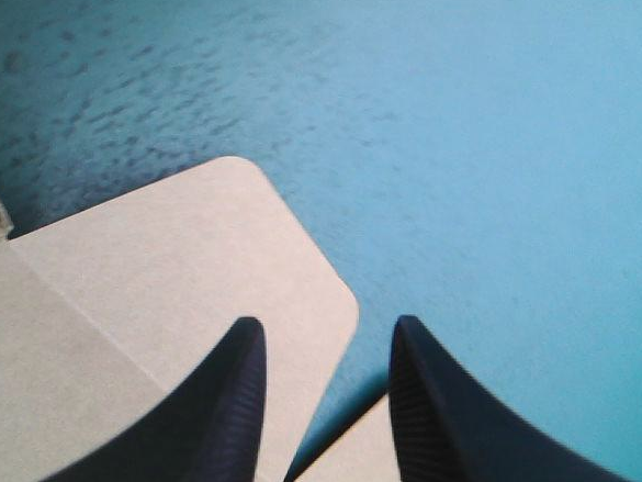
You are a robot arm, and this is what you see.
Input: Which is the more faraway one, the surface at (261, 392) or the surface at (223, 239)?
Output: surface at (223, 239)
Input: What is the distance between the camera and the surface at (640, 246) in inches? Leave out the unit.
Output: 14.8
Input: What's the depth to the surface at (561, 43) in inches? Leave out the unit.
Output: 13.0
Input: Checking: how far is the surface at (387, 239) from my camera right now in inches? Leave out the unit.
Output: 12.1
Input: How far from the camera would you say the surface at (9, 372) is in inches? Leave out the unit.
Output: 8.9
